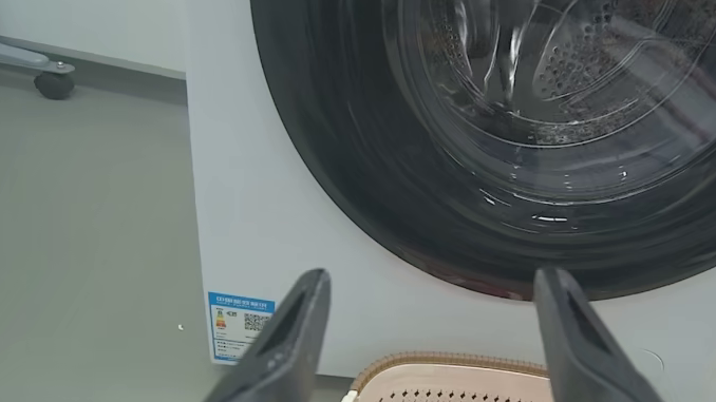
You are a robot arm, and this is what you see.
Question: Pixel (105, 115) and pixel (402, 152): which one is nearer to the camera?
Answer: Pixel (402, 152).

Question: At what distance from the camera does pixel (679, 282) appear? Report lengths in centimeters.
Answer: 47.7 centimeters.

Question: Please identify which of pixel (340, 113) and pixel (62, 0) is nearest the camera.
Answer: Pixel (340, 113).

